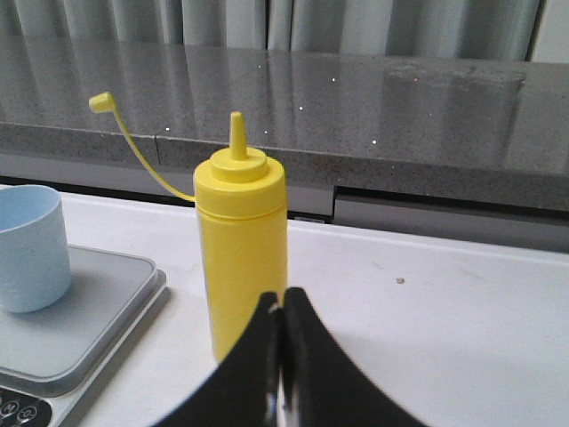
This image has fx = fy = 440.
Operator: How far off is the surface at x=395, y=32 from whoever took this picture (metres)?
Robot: The camera is 1.013 m from the surface at x=395, y=32.
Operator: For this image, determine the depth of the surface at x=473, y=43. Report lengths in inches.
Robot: Depth: 39.1 in.
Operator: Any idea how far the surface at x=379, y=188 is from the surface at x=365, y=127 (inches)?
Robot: Close to 4.5 in.
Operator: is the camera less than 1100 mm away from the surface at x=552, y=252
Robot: Yes
